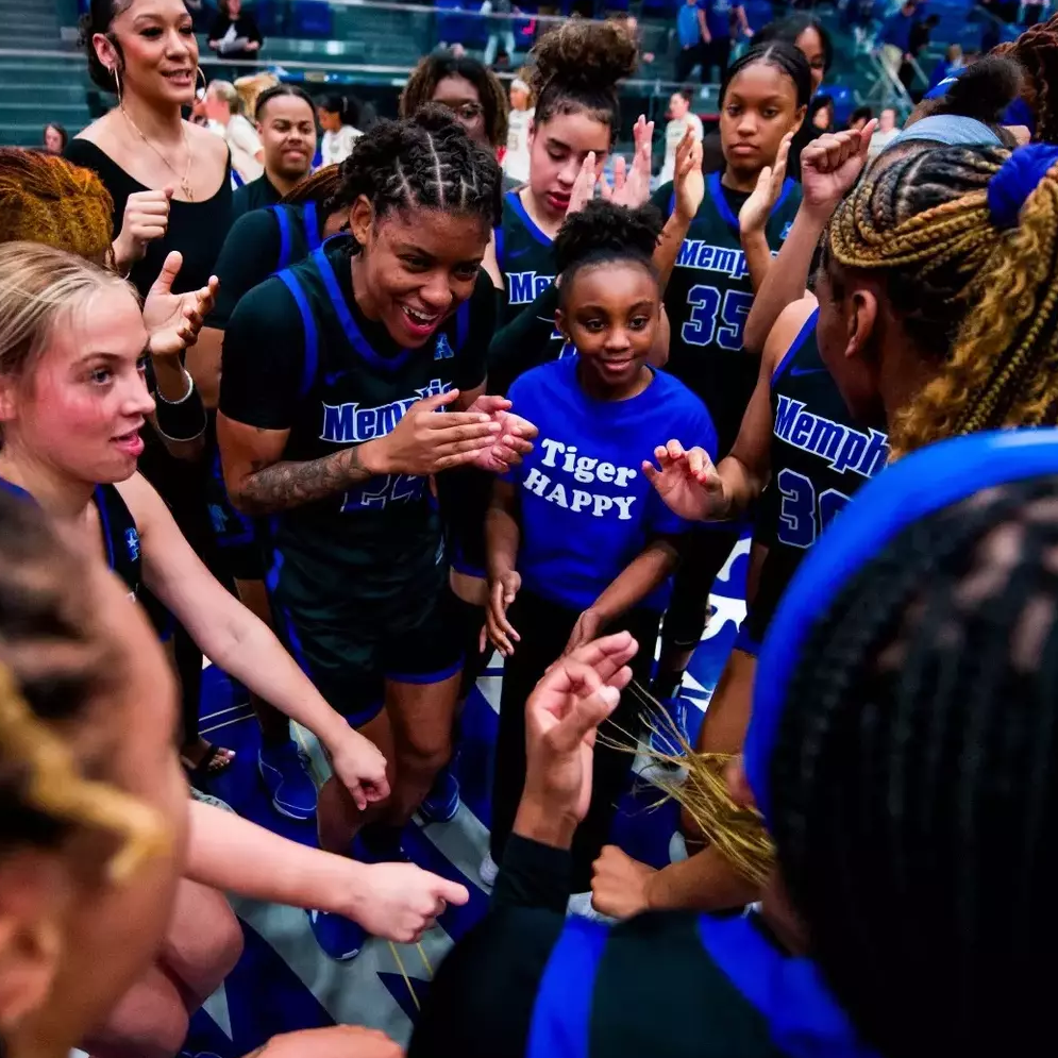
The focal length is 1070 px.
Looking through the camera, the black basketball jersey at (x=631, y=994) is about 37.3 cm away.
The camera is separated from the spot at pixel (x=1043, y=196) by 49.0 cm.
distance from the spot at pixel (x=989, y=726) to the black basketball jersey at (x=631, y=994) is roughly 15.9 cm
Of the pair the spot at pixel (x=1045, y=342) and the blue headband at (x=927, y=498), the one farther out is the spot at pixel (x=1045, y=342).
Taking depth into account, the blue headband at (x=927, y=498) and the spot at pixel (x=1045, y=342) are 21.4 cm apart.
